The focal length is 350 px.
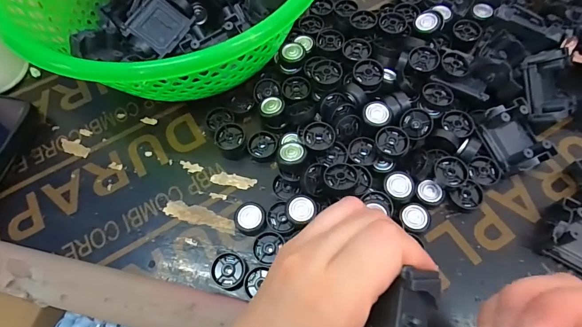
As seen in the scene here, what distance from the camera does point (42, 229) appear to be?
0.27 m

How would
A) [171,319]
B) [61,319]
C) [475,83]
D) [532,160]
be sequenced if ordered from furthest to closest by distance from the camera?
[61,319]
[475,83]
[532,160]
[171,319]

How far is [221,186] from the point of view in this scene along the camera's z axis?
28.3 centimetres

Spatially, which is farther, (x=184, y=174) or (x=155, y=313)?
(x=184, y=174)

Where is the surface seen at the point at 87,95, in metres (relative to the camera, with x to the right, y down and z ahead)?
(-0.190, -0.064, 0.326)

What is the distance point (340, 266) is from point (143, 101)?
0.26 m

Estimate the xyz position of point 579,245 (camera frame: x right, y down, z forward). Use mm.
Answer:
(217, 62, 263)

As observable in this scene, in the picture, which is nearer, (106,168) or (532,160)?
(532,160)

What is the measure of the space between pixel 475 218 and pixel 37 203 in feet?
1.13

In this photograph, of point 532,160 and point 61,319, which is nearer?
point 532,160

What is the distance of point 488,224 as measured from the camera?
10.25 inches

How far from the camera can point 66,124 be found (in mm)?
315

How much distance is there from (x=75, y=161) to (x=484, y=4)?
0.41 meters

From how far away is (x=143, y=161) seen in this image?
29.5 centimetres

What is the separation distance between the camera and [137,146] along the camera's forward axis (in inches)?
11.85

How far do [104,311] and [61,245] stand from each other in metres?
0.07

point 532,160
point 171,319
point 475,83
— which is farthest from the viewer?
point 475,83

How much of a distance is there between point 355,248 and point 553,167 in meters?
0.23

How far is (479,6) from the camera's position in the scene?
34.2cm

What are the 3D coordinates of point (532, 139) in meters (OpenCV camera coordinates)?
(0.194, -0.019, 0.280)

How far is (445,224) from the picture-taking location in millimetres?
262

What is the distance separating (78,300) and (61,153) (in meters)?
0.13

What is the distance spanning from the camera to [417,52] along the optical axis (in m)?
0.29
